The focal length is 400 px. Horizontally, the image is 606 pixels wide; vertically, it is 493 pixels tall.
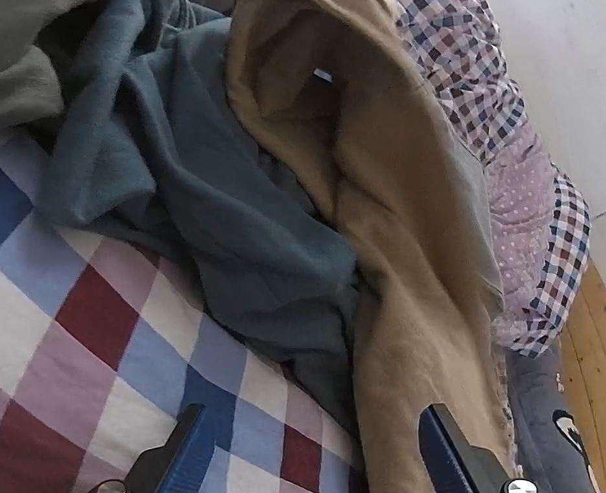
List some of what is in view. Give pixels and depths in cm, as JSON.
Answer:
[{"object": "tan garment", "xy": [405, 262], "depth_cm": 17.9}]

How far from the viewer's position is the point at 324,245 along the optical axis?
150 mm

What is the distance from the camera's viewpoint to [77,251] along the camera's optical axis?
102mm

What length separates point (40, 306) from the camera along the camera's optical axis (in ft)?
0.276

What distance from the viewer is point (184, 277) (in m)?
0.140

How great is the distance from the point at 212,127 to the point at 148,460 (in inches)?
4.62

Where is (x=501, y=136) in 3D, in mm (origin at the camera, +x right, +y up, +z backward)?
(471, 280, -849)

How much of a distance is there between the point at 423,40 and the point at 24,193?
0.763 m

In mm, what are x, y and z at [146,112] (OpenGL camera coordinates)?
(-52, 46, -121)

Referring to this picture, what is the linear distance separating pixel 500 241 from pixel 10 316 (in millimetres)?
866

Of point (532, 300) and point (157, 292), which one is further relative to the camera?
point (532, 300)

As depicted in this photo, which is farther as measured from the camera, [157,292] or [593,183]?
[593,183]

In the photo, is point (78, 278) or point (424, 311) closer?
point (78, 278)

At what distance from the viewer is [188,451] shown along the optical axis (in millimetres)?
84

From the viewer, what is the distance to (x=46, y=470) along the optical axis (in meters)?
0.066

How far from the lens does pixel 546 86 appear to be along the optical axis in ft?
3.534

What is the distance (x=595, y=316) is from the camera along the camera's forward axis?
3.457ft

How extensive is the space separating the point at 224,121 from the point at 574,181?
157.2 cm
